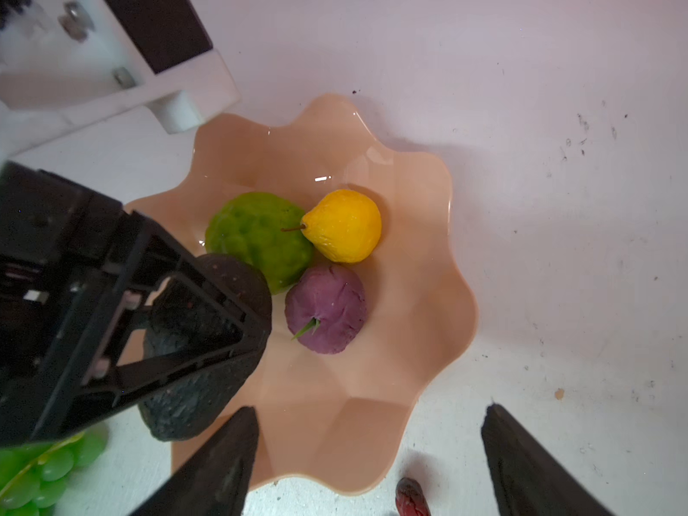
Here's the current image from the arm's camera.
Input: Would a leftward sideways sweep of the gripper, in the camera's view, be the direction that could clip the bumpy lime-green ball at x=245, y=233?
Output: Yes.
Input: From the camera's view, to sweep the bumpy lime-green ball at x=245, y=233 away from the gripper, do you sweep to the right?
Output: No.
